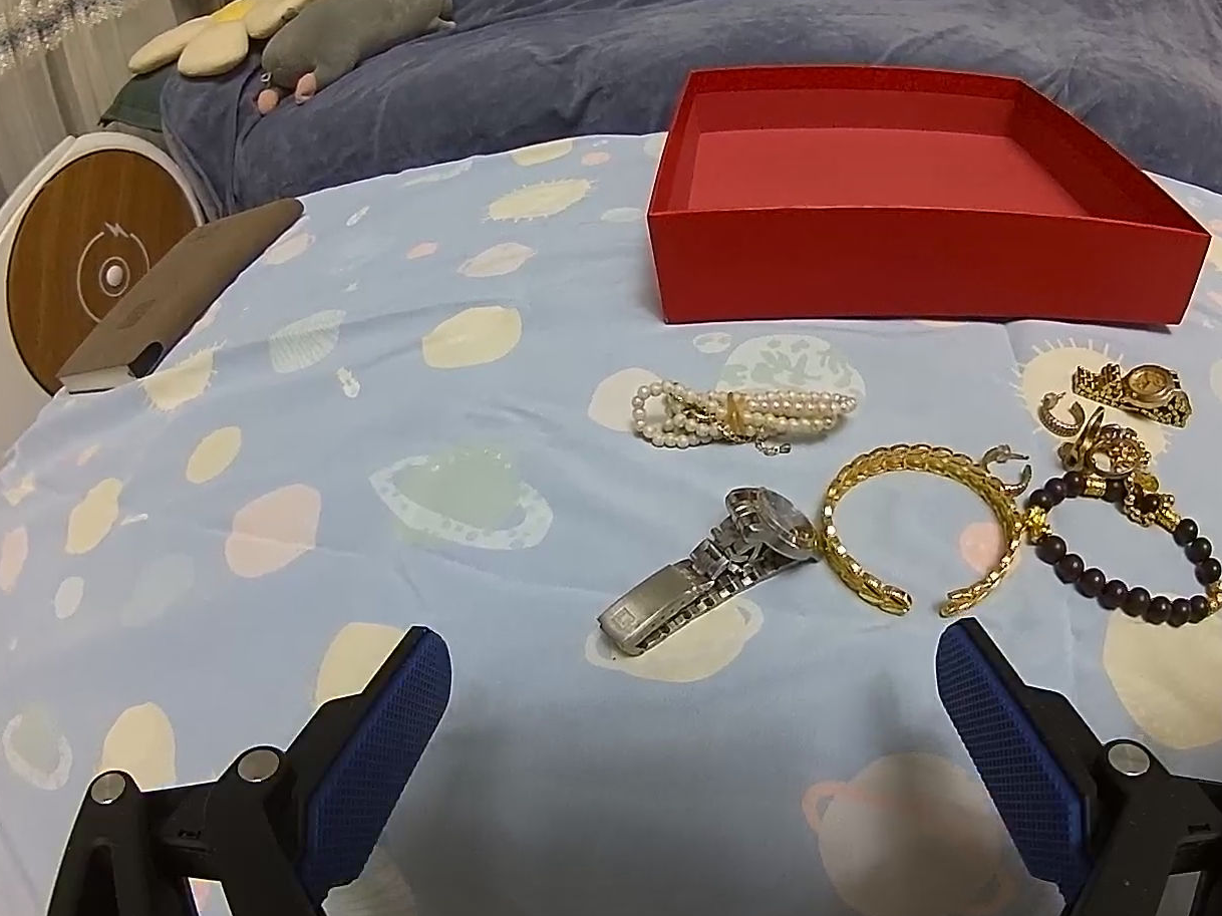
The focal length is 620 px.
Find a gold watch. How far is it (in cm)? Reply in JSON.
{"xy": [1136, 392], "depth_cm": 18.9}
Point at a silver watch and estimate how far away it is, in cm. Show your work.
Location: (703, 570)
Endpoints: (597, 620), (800, 511)
Apparent size = √((800 - 597)² + (620 - 511)²) = 230 px
Physical size ≈ 6.1 cm
Distance = focal length · physical size / apparent size = 620 · 6.1 / 230 = 16.4 cm
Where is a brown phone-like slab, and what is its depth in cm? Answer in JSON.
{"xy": [181, 294], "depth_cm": 31.1}
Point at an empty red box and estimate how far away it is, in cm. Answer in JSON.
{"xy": [913, 268], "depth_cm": 21.6}
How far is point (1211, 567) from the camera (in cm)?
14.3
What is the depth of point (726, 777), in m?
0.129
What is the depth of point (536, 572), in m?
0.170
